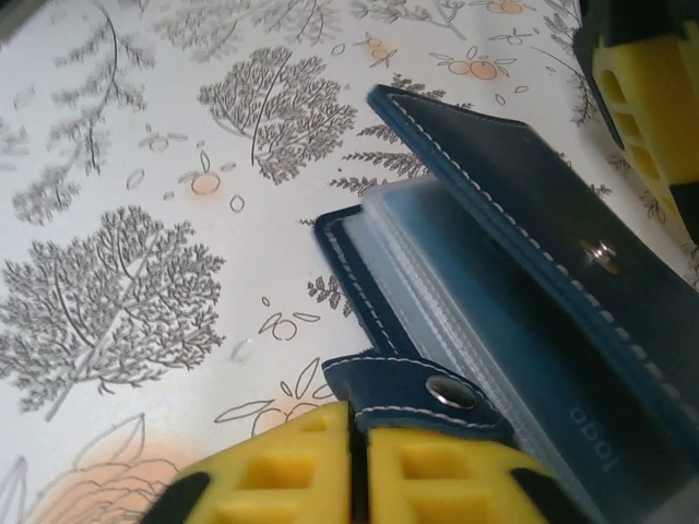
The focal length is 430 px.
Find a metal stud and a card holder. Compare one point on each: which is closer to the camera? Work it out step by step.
Metal stud: pixel (445, 388), depth ≈ 8.2 cm
Card holder: pixel (488, 268), depth ≈ 10.6 cm
Depths: 8.2 < 10.6
Closer to the camera: metal stud
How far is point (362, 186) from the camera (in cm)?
13.8
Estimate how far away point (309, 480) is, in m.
0.071
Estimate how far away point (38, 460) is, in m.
0.091
